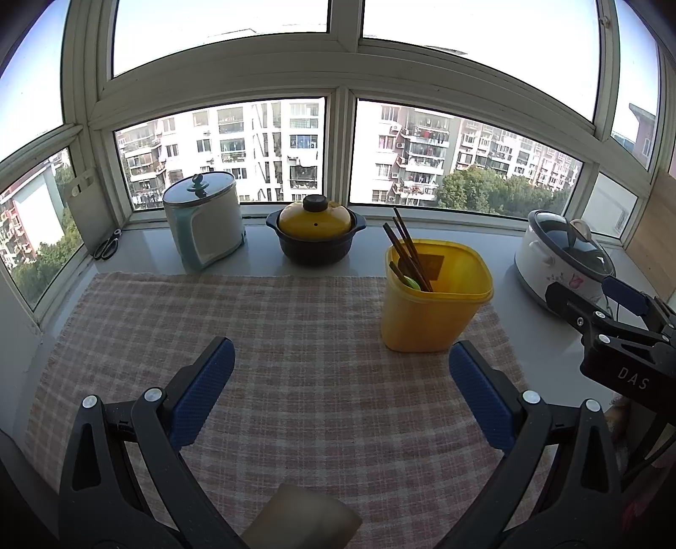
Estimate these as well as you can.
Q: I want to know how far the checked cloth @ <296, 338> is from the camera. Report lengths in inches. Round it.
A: 15
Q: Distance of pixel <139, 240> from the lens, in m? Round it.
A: 0.57
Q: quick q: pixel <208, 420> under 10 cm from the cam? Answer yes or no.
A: No.
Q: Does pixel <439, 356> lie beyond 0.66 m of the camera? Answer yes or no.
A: No.
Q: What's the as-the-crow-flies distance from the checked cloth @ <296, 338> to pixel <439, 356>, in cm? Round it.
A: 23
